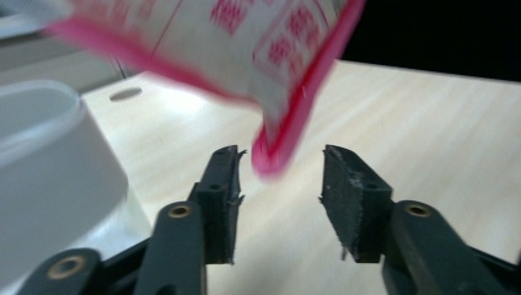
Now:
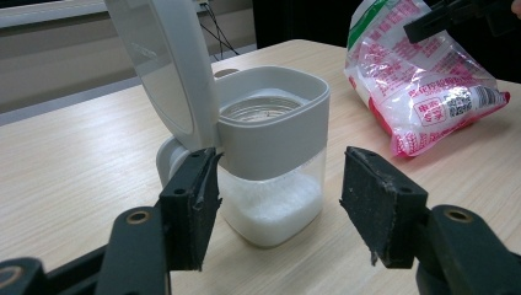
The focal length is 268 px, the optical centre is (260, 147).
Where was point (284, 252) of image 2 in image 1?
out of view
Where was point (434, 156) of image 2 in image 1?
hidden
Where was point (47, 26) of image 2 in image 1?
out of view
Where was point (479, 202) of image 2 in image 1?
hidden
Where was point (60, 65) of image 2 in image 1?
out of view
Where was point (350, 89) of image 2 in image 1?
hidden
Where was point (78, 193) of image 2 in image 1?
out of view
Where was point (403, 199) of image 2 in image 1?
on the gripper
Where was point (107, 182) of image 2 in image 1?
out of view
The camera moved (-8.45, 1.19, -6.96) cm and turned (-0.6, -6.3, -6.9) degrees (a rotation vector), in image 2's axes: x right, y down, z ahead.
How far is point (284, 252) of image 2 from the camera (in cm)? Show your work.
Match in image 1: out of view, so can't triangulate
Estimated depth ≈ 18.3 cm
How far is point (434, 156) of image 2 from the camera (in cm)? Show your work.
Match in image 1: hidden, so can't triangulate
Estimated depth ≈ 25.5 cm
